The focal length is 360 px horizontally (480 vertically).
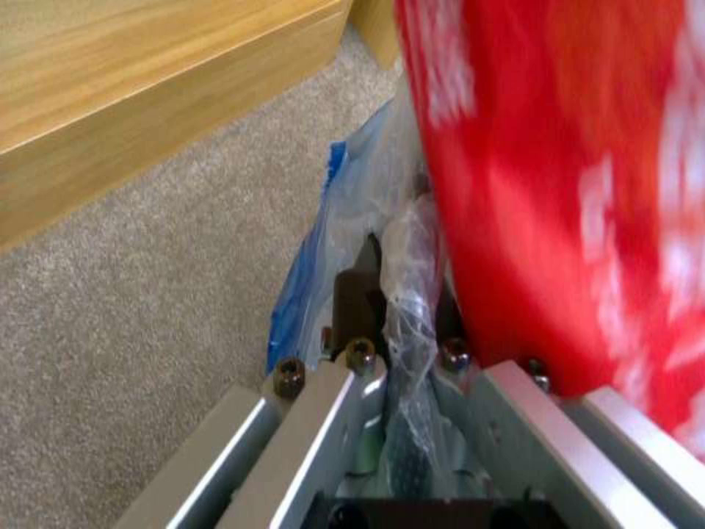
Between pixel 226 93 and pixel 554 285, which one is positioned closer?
pixel 554 285

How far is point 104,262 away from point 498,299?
1.192 feet

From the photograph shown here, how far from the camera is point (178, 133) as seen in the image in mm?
379

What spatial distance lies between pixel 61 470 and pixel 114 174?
0.659 ft

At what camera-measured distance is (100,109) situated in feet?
0.948

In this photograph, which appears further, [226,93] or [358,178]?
[226,93]

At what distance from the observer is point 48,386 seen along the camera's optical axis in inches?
11.55

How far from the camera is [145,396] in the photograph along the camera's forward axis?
31.8 centimetres

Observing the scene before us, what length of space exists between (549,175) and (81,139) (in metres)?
0.345

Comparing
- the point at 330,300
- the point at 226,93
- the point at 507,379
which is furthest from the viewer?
the point at 226,93

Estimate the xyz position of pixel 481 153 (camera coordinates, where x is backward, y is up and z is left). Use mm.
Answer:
(-102, 24, -37)

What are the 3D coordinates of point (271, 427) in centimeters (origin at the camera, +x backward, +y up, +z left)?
(-8.5, -2.9, 1.9)

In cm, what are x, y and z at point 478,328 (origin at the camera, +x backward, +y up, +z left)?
(-10.9, -1.4, -3.9)

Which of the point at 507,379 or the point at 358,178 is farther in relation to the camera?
the point at 358,178

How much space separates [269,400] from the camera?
94 mm

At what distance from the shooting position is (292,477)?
6.6 cm

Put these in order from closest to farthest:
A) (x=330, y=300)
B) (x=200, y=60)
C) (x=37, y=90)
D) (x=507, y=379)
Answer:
(x=507, y=379), (x=330, y=300), (x=37, y=90), (x=200, y=60)

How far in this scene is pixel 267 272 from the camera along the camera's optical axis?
1.314ft

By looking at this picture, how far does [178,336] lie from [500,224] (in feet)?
1.066

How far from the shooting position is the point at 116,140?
0.322 m

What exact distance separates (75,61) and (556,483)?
0.382 m

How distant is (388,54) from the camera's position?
1.844ft

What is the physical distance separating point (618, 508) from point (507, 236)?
0.057 metres
